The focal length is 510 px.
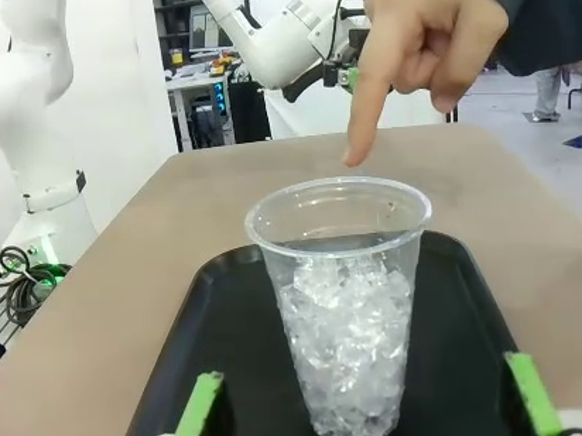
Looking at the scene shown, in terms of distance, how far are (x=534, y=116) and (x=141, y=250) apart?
4.313 meters

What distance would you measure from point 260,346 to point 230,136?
261.4 cm

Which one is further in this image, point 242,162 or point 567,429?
point 242,162

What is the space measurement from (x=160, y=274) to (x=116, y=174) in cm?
145.6

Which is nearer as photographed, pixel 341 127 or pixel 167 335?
pixel 167 335

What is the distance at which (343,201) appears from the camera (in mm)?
273

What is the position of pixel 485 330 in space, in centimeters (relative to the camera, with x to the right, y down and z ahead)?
(15.0, 8.8, 36.6)

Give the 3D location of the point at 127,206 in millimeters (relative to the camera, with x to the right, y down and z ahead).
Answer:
(-240, -16, 719)

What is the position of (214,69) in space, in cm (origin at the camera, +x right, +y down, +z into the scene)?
(-44.3, -83.8, 276.5)

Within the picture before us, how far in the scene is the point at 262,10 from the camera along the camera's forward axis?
208.9 centimetres

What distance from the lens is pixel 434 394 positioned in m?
0.318

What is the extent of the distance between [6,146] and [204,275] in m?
0.446

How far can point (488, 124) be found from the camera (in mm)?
4003

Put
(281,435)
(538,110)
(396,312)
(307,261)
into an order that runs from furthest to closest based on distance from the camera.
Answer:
1. (538,110)
2. (281,435)
3. (396,312)
4. (307,261)

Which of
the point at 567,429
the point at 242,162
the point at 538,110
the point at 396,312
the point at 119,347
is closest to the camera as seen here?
the point at 567,429

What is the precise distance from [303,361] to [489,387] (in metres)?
0.143

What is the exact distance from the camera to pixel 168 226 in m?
0.638

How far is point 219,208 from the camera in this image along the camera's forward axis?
67.2 cm

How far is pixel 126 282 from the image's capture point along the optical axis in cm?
52.0

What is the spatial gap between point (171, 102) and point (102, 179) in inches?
38.68

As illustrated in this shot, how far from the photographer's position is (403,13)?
0.822ft

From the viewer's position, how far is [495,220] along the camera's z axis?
1.754 ft

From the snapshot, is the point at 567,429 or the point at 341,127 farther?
the point at 341,127
